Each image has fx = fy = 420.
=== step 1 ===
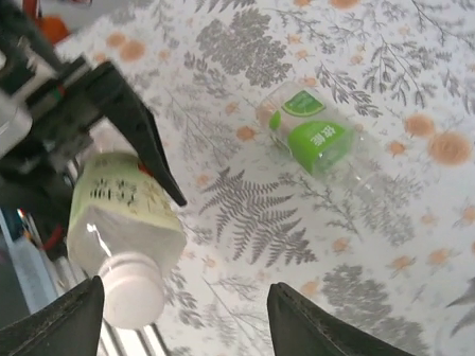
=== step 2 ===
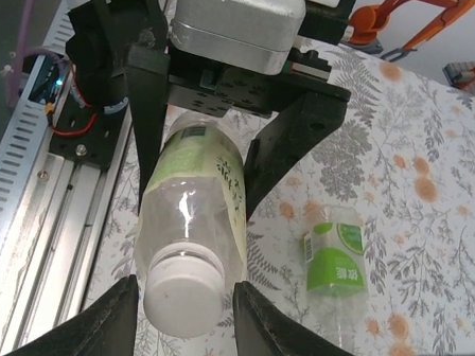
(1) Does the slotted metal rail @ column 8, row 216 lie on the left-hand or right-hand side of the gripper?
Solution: Left.
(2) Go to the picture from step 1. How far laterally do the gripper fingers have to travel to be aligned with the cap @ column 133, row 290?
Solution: 0.023 m to the left.
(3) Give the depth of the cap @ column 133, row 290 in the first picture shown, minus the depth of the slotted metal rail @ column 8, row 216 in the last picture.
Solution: -0.247 m.
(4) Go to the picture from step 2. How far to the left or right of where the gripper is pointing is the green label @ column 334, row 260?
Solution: 0.159 m to the right.
